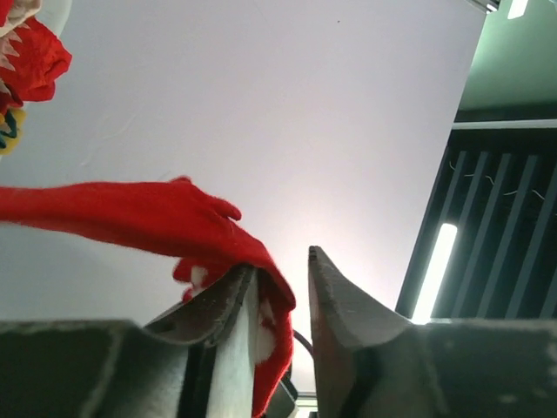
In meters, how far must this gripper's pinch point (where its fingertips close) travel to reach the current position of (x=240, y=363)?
0.061

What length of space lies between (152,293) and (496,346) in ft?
2.540

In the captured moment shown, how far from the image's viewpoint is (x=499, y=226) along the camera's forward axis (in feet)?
6.496

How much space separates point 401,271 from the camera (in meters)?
0.948

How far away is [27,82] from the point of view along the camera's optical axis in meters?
0.344

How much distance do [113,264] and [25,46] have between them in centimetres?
44.8

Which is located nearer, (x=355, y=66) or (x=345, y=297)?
(x=345, y=297)

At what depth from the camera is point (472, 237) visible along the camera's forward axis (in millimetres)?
2085

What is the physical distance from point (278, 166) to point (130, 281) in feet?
1.211

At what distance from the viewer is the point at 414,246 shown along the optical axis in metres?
0.948

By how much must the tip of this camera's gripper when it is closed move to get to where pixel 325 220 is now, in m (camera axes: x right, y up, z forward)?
(0.105, -0.008, 0.694)

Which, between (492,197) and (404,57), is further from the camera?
(492,197)

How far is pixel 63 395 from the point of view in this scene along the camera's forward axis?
0.031m

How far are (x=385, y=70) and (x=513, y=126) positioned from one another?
1515 millimetres

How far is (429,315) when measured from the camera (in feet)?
7.309

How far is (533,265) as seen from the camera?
1745mm

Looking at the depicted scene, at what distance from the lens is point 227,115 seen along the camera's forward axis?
729mm

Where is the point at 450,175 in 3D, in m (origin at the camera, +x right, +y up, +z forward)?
(1.074, 0.209, 2.304)

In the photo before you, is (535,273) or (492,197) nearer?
(535,273)

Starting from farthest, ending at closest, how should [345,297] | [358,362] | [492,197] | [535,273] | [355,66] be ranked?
1. [492,197]
2. [535,273]
3. [355,66]
4. [345,297]
5. [358,362]

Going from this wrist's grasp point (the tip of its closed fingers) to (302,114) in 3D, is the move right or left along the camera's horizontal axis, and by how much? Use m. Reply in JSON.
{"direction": "right", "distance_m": 0.048}

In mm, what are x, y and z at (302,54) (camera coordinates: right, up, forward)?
(49, 313, 757)

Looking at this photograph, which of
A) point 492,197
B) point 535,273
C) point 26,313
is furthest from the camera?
point 492,197

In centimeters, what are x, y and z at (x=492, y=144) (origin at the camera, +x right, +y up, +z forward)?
(122.1, 36.6, 209.7)

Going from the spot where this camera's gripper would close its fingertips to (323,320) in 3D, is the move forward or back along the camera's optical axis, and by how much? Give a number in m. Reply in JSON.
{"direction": "back", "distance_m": 0.059}

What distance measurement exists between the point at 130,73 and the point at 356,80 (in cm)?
45.4

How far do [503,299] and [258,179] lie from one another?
67.58 inches
